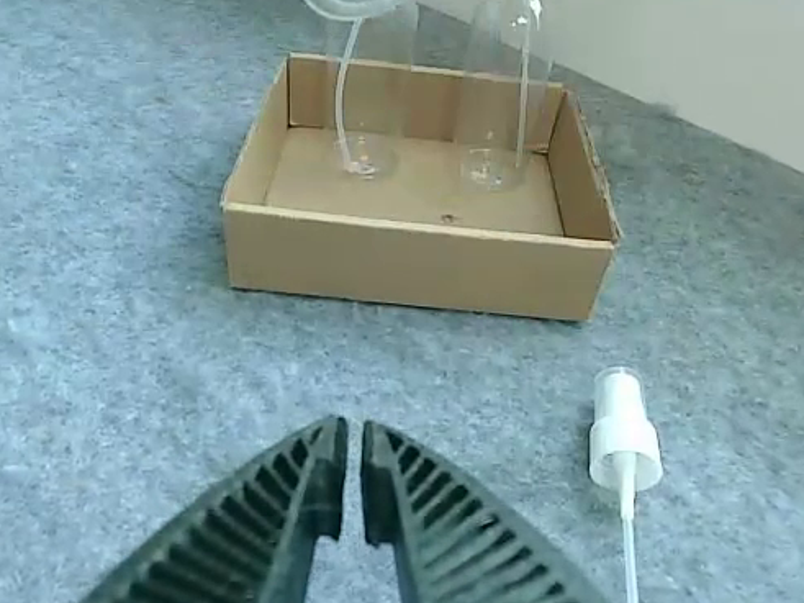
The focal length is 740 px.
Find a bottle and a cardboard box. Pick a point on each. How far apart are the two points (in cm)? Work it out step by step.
Bottle: at (506, 56), depth ≈ 34.2 cm
Cardboard box: at (411, 236), depth ≈ 28.5 cm
Difference across the image ≈ 9.8 cm
Depth difference = 34.2 − 28.5 = 5.7 cm
Distance = √(difference across the image² + depth difference²) = √(9.8² + 5.7²) = 11.3 cm
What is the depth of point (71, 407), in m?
0.253
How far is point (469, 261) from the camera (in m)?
0.292
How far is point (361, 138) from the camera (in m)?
0.375
